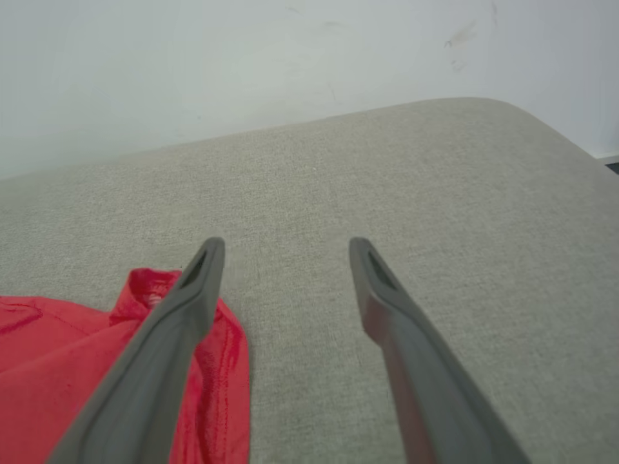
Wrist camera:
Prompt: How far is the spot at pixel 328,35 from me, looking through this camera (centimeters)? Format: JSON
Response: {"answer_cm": 47.5}

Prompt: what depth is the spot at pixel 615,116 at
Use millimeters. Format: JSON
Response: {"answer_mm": 648}

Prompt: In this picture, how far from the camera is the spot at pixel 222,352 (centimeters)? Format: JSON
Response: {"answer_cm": 17.7}

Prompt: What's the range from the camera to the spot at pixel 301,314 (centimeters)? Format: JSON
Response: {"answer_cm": 19.5}

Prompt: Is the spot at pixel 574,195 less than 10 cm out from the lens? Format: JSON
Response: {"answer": false}

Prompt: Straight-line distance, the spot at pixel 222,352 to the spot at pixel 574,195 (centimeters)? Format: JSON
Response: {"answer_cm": 28.4}

